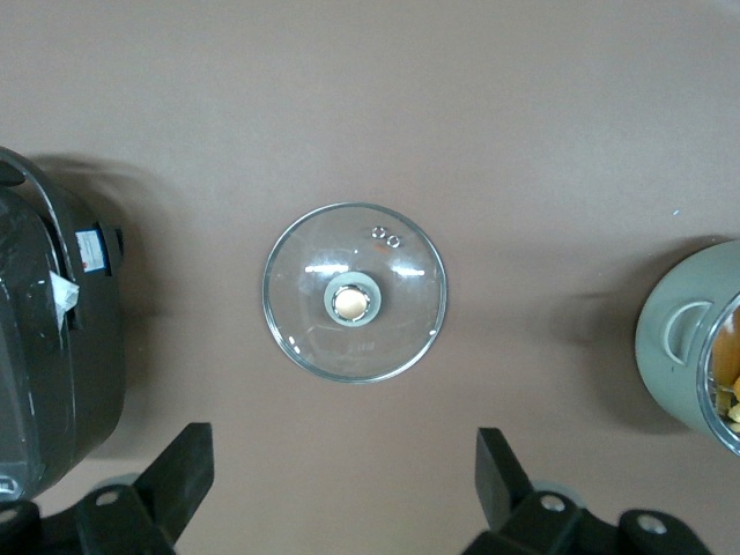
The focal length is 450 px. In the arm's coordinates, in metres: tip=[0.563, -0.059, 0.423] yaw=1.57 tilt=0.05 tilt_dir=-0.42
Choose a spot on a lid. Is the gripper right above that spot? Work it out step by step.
Lid: at (354, 291)
Spot straight below the gripper: (372, 289)
Offset right in the picture: about -0.021 m
Offset up in the picture: about 0.001 m
Picture right, in the arm's axes = (cos(yaw), sin(yaw)) = (cos(1.57), sin(1.57)) = (0.001, 1.000)
Picture up, in the arm's axes = (-sin(yaw), cos(yaw)) = (-1.000, 0.001)
Move = offset right * picture right + offset up * picture up = -0.021 * (0.001, 1.000) + 0.001 * (-1.000, 0.001) = (-0.001, -0.021) m
Target = tip + move = (0.563, -0.059) + (-0.001, -0.021) = (0.562, -0.080) m
Distance to move = sqrt((-0.001)^2 + (-0.021)^2) = 0.021 m
Lined up (within 0.02 m)? 0.021 >= 0.02, so no
